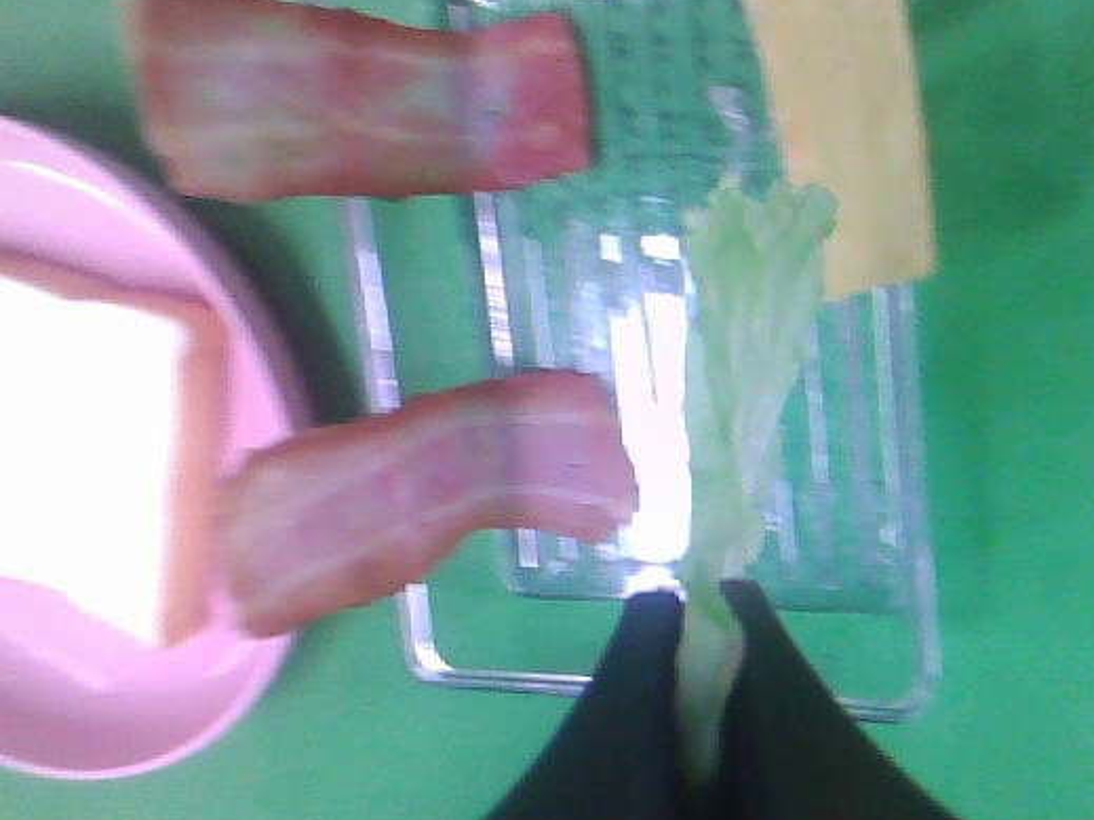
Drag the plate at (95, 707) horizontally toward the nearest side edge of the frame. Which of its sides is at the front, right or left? left
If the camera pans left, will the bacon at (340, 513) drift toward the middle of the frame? yes
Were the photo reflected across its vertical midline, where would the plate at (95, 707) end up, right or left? right
